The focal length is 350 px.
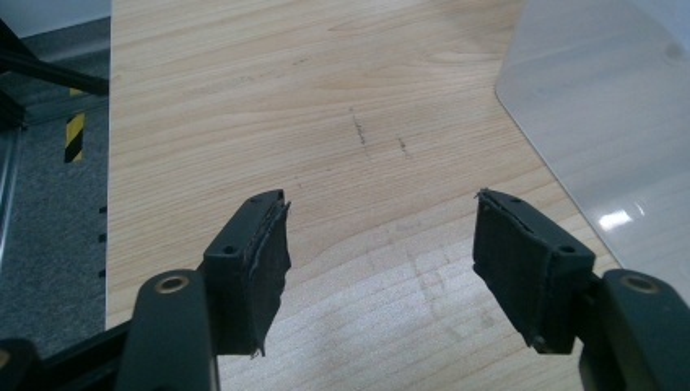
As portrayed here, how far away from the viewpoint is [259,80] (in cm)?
27.7

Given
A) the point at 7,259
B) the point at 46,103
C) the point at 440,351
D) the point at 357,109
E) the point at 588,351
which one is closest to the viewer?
the point at 588,351

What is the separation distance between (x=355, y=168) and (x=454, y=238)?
0.075m

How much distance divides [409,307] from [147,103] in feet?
0.723

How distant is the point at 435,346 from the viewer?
16.3 cm

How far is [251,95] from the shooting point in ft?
0.868

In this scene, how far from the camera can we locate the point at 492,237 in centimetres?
9.6

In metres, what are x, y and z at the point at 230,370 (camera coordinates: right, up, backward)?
(-0.048, -0.073, -0.147)

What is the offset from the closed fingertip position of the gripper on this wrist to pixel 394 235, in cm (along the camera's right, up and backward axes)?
(1.8, -1.5, -8.6)

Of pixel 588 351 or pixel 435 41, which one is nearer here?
pixel 588 351

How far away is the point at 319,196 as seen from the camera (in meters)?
0.211

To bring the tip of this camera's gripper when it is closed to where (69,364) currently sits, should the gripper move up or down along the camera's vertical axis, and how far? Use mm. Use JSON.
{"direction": "down", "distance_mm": 21}

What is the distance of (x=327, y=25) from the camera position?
0.346m

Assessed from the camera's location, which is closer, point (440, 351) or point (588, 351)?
point (588, 351)

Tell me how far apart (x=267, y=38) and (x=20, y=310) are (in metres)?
0.845

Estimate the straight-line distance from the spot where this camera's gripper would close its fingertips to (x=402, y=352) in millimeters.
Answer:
81

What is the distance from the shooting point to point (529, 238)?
0.261 feet

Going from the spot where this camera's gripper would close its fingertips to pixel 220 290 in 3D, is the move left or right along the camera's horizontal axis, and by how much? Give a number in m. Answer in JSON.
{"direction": "left", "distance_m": 0.035}

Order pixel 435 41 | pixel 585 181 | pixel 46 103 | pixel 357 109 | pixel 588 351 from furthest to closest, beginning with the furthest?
pixel 46 103, pixel 435 41, pixel 357 109, pixel 585 181, pixel 588 351

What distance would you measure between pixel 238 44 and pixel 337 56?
8.7 centimetres

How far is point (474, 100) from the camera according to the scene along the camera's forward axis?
0.968 feet

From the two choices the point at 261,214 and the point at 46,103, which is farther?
the point at 46,103

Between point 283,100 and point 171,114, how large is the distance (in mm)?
79

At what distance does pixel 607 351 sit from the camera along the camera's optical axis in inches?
2.53

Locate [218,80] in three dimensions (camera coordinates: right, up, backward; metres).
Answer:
(-0.098, 0.088, -0.271)

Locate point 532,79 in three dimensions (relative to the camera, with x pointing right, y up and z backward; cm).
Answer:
(12.3, 7.6, -23.1)

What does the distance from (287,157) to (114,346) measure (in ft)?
0.569
